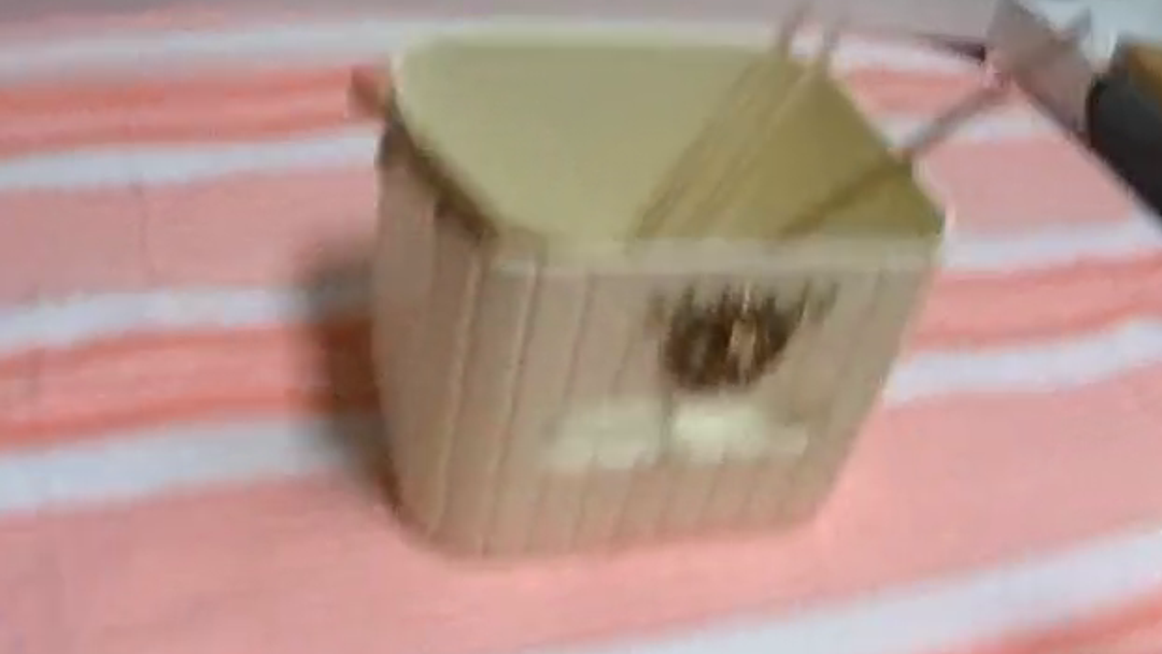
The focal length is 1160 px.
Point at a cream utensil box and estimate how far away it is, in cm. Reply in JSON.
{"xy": [583, 387], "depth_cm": 32.6}
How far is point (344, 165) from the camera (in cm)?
53.0
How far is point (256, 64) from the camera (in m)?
0.577
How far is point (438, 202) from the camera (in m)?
0.306
